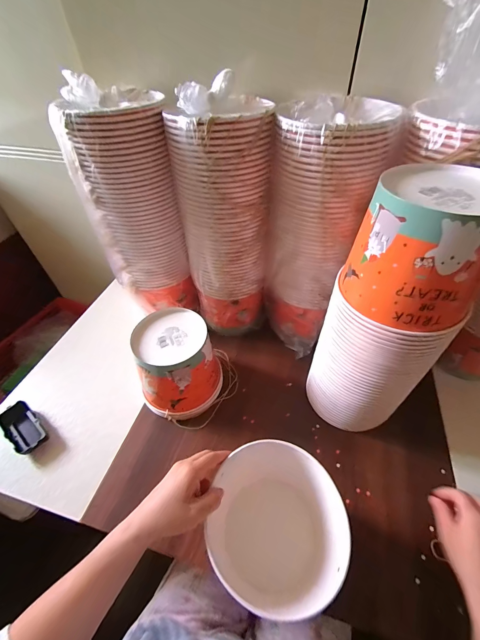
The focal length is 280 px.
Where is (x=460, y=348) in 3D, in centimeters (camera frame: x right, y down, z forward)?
(42.6, 5.5, 54.4)

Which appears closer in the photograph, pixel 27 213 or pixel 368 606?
pixel 368 606

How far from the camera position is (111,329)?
74.4 centimetres

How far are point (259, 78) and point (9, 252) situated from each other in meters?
1.05

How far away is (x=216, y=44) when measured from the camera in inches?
25.07

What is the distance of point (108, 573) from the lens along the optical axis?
0.29m

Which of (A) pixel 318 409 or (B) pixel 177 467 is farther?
(A) pixel 318 409

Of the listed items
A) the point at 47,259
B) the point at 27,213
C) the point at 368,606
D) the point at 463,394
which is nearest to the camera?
the point at 368,606

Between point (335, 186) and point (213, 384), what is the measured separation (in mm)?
401

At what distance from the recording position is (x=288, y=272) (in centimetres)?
50.4

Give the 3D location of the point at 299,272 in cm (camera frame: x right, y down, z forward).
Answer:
(10.5, -8.4, 49.6)

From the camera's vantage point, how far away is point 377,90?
535mm

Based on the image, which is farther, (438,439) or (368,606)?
(438,439)

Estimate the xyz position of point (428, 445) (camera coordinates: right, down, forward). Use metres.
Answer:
(0.336, 0.224, 0.503)

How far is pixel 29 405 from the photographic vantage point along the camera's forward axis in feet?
1.86

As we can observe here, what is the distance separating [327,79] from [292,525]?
1040 millimetres

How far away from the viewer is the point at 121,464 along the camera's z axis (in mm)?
494

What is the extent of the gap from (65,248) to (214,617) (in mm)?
1463

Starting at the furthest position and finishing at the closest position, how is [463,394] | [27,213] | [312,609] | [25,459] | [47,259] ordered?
[47,259] → [27,213] → [463,394] → [25,459] → [312,609]

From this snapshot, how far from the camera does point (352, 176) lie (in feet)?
1.24

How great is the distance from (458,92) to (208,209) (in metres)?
0.35

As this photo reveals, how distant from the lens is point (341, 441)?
20.16 inches

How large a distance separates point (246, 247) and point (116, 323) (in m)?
0.44
